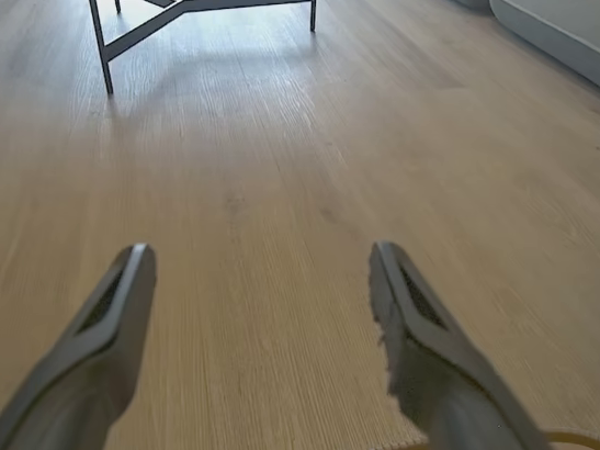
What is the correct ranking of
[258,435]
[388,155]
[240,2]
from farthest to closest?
1. [240,2]
2. [388,155]
3. [258,435]

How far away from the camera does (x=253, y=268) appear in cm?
84.1

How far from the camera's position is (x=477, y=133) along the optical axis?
116.0 centimetres

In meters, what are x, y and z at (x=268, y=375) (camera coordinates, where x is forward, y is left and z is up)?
(0.690, 0.042, -0.190)

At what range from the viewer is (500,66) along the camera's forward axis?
1433 mm

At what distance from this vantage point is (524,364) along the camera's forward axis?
27.62 inches

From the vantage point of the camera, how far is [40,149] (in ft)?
3.661

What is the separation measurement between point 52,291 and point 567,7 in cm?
131.9

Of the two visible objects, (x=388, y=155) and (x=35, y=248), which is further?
(x=388, y=155)

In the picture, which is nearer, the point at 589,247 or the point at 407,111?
the point at 589,247

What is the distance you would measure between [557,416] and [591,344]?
0.135 meters

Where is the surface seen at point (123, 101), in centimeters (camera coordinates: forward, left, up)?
(128.8, 43.6, 30.4)

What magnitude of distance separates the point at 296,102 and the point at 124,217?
20.93 inches

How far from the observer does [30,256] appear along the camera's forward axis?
0.861 metres

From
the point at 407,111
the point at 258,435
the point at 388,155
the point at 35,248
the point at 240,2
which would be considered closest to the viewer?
the point at 258,435

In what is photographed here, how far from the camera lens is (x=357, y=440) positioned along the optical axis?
62.0 centimetres

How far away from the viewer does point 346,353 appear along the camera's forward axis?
2.344 ft

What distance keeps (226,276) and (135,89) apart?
729mm

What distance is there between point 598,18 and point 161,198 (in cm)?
105.9

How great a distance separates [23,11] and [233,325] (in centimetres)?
168.8

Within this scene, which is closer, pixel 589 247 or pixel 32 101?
pixel 589 247

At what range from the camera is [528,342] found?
0.729 metres

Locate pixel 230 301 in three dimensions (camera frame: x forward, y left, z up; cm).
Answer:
(78.6, 10.2, -11.0)
